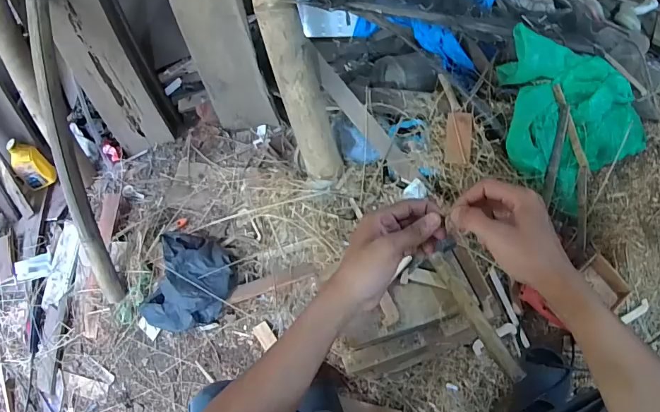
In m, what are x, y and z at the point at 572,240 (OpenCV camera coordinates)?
(0.483, 0.083, 0.781)

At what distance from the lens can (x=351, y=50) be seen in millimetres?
1134

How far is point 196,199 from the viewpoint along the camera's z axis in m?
1.097

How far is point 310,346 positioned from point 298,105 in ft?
1.971

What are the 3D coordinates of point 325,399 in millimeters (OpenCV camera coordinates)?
(-22, 374, 786)

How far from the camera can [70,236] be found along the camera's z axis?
107.1 cm

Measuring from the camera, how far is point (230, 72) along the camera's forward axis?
3.475ft

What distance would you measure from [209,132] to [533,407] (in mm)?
1047

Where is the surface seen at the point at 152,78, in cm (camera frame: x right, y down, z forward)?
(-51.9, -33.8, 113.6)

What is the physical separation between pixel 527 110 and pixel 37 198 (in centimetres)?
142.6

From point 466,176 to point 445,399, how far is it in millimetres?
460

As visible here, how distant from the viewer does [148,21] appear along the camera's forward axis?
113.3 cm

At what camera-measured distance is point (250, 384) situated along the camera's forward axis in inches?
13.82

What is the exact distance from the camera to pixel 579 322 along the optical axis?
30.0cm

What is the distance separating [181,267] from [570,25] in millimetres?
1228

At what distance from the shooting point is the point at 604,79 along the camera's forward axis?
2.645 ft

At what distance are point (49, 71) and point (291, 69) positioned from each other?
57.4cm

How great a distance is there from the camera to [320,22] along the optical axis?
3.727 feet
